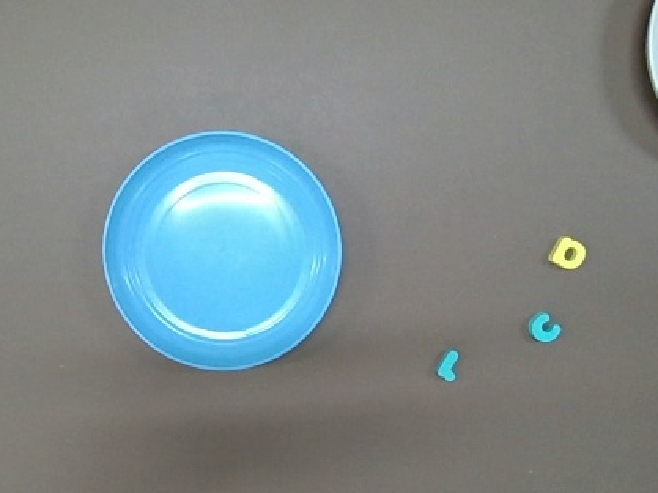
How much is the width of the blue plate near (224,252)? I need it in cm. -> I'd estimate 19.9 cm.
What's the depth to the blue plate near (224,252)? I need it in cm. -> About 52.4 cm.
